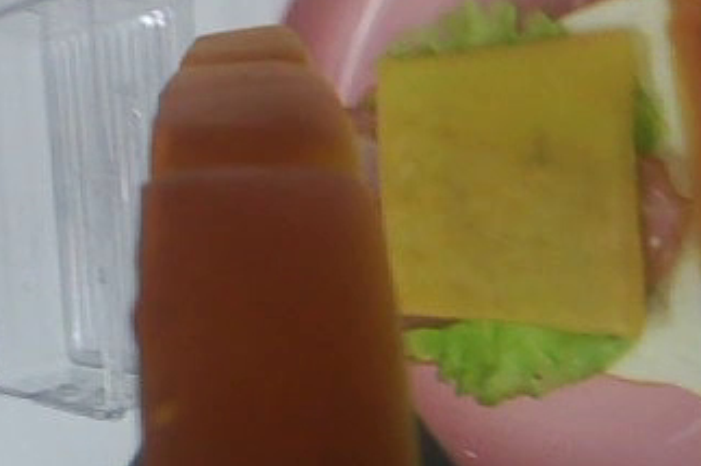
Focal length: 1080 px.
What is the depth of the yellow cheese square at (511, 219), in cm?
31.3
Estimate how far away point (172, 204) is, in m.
0.082
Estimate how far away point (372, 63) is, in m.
0.388
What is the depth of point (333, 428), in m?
0.074
